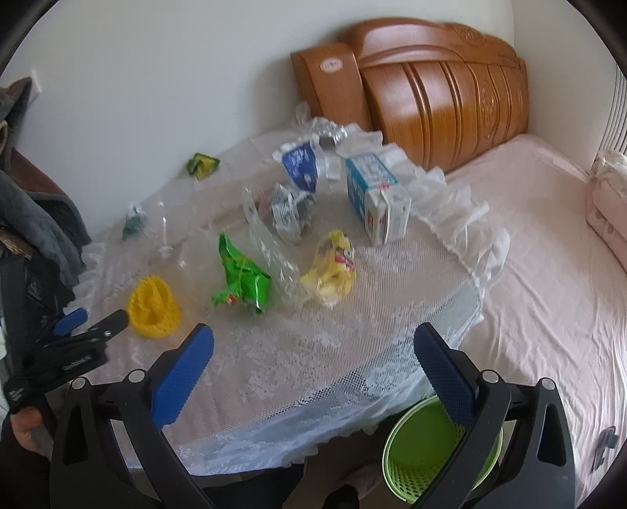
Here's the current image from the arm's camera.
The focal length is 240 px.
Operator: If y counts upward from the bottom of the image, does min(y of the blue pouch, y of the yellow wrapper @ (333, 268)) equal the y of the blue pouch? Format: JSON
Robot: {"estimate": "no"}
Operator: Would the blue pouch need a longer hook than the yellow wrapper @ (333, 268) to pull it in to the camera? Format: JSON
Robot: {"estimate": "yes"}
